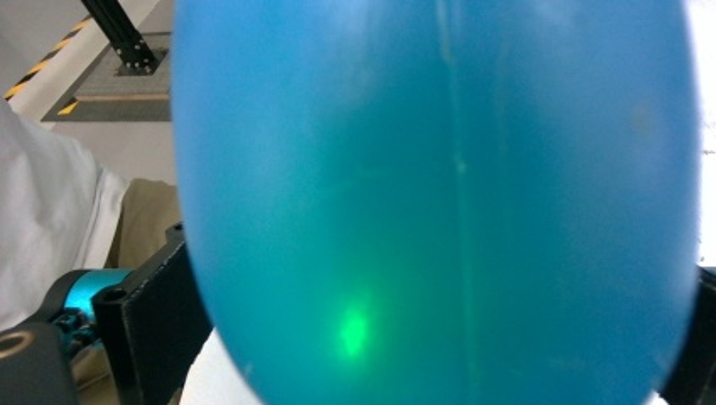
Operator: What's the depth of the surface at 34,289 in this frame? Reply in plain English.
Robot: 27.8 cm, roughly.
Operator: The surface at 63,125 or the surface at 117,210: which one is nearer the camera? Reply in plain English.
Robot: the surface at 117,210
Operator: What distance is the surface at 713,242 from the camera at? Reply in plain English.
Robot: Close to 19.4 cm.
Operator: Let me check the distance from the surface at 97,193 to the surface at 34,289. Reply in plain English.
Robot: approx 11.5 cm
